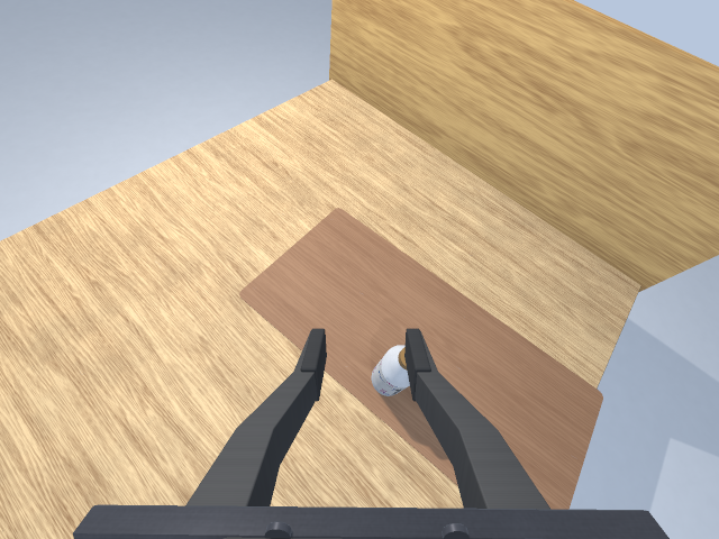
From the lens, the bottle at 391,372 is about 0.42 meters away.
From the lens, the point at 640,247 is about 0.65 meters away.
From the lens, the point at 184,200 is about 0.66 meters away.
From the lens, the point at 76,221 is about 0.61 meters away.
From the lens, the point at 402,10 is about 0.68 meters away.
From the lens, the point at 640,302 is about 1.62 meters away.
